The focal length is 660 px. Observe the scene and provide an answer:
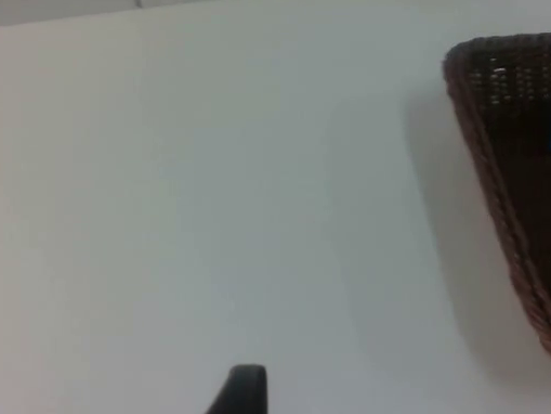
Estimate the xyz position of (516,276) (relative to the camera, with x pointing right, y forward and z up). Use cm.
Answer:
(14.7, 40.3, -4.3)

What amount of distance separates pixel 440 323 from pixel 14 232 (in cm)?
34.1

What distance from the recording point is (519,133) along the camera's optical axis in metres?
0.557

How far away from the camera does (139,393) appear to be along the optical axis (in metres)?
0.438

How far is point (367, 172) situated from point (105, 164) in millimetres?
229

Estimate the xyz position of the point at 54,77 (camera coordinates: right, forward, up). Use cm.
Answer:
(-22.2, 68.1, 13.0)

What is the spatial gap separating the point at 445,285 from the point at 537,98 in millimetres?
200

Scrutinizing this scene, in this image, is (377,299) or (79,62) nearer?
(377,299)

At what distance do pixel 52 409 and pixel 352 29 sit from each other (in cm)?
47.0

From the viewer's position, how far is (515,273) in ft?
1.328

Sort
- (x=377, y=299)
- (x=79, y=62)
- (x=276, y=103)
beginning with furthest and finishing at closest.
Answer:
(x=79, y=62) → (x=276, y=103) → (x=377, y=299)

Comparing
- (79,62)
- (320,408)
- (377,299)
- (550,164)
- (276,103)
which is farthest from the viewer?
(79,62)

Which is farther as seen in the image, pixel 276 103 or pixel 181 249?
pixel 276 103

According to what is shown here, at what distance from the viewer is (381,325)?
0.459 m

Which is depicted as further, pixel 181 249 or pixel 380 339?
pixel 181 249

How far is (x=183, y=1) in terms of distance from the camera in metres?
0.757

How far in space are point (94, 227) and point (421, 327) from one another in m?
0.269

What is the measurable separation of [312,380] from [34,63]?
46.3cm

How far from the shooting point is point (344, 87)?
637 millimetres

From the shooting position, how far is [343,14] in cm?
71.9

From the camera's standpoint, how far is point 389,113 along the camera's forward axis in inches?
23.89

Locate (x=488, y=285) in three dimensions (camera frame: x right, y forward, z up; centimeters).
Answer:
(15.3, 47.4, -5.6)

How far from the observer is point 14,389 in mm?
447
